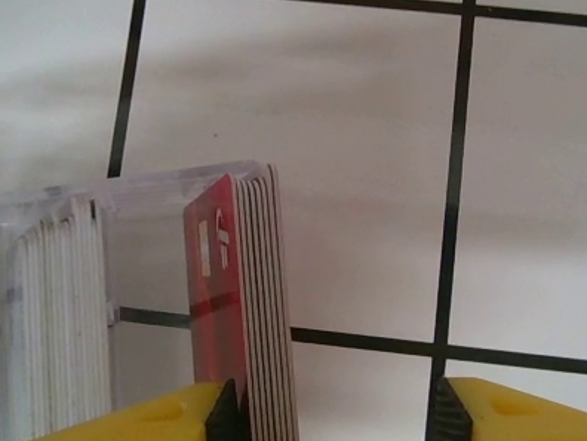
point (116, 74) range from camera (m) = 0.178
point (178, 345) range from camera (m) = 0.171
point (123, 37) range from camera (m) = 0.178
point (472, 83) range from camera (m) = 0.168
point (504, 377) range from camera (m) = 0.163
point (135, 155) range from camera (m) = 0.176
